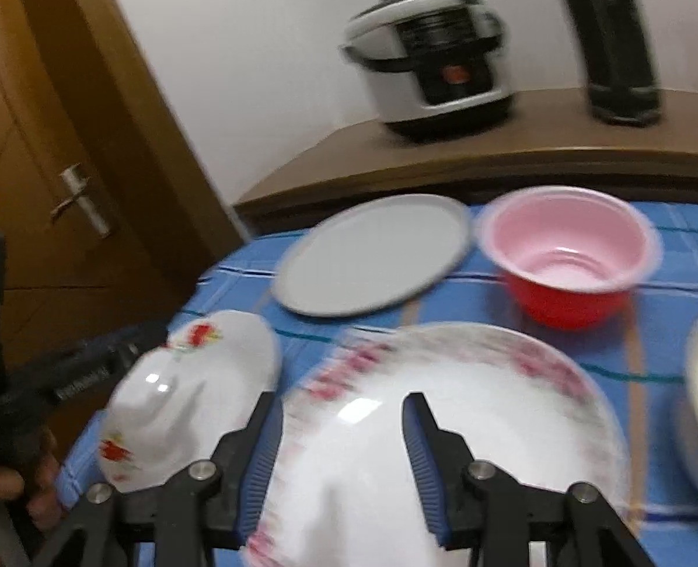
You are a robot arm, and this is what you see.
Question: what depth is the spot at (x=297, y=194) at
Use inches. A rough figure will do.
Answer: 19 in

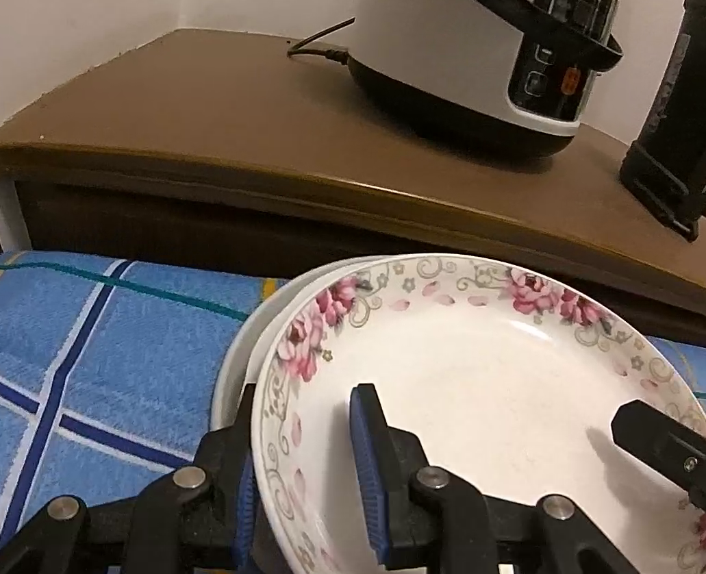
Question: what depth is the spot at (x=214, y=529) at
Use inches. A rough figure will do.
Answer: 3 in

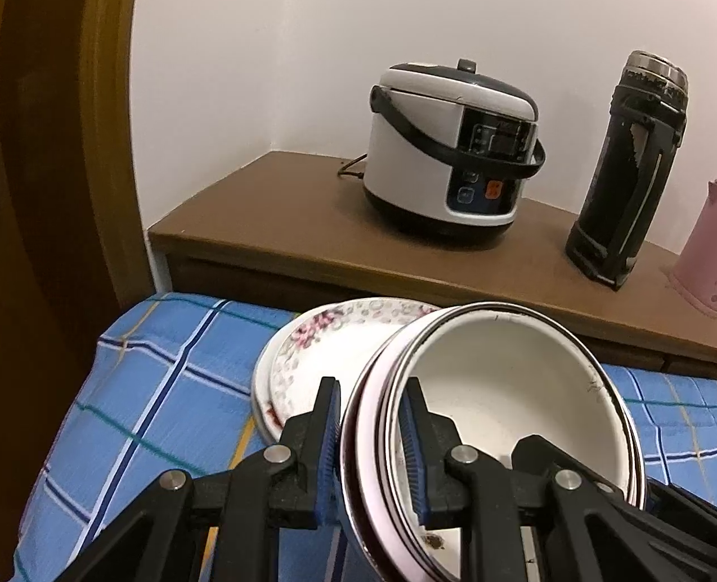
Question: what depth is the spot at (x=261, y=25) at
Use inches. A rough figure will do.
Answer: 18 in

